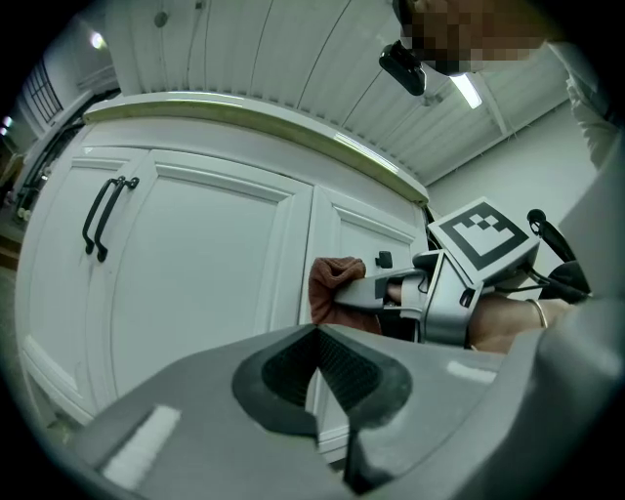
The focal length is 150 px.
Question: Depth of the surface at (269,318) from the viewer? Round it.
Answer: 16 cm.

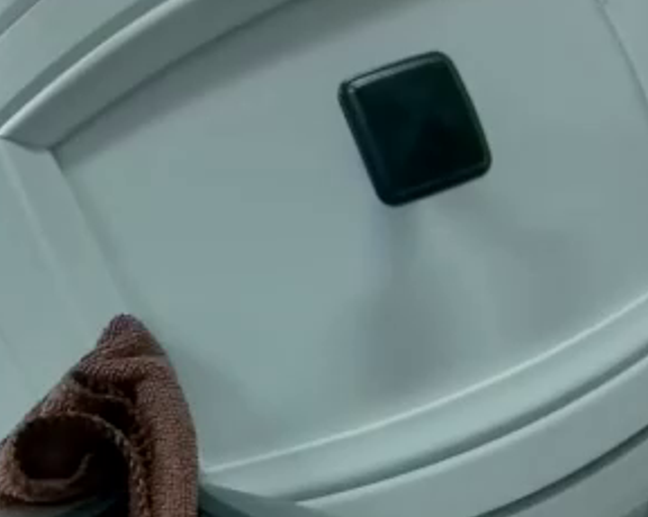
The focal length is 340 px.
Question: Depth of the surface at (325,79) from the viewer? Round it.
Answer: 10 cm.

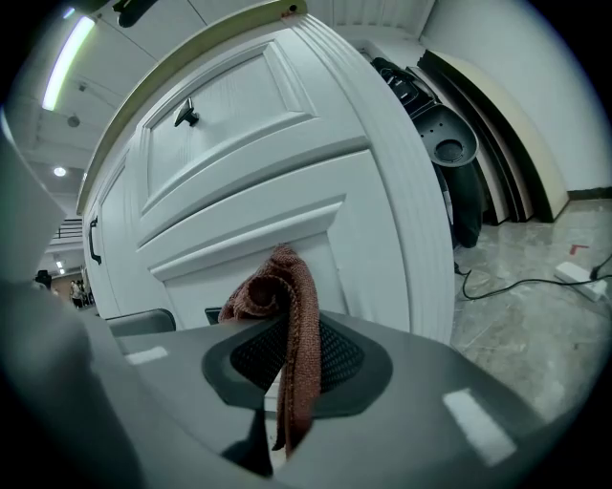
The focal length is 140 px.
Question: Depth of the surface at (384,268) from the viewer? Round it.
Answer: 10 cm.

